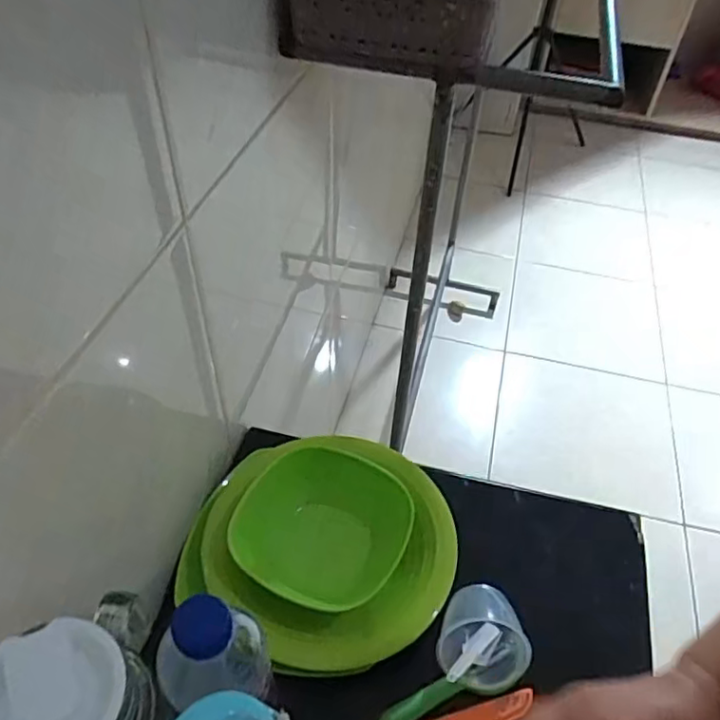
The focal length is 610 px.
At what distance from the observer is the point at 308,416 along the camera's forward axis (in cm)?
167.3

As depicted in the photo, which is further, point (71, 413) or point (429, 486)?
point (71, 413)

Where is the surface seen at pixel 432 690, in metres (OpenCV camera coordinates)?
(0.061, 0.274, 0.493)

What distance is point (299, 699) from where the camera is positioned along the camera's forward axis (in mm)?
505

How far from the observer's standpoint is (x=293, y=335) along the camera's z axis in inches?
61.69

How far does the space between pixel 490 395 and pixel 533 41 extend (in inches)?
43.54

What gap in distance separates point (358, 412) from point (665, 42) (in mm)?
1560

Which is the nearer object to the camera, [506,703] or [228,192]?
[506,703]

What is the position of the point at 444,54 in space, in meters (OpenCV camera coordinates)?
(0.071, -0.255, 0.523)

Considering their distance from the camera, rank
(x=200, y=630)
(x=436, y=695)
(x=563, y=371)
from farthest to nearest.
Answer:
(x=563, y=371) > (x=436, y=695) > (x=200, y=630)

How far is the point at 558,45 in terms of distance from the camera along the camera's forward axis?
6.566 ft

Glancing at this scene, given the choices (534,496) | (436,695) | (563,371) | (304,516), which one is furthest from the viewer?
(563,371)

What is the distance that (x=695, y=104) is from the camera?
224.5cm

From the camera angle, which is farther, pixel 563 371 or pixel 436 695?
pixel 563 371

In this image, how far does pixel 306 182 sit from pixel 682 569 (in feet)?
3.89

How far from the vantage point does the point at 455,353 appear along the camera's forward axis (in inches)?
58.36

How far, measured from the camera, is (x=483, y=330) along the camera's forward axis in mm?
1533

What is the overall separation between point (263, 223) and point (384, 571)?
1177 millimetres

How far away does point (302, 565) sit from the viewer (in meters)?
0.55

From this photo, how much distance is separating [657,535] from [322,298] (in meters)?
0.91

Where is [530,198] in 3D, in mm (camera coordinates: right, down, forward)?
(530, -499, 1907)

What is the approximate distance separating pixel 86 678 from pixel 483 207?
182.8 centimetres

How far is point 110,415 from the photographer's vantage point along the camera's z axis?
2.447 feet
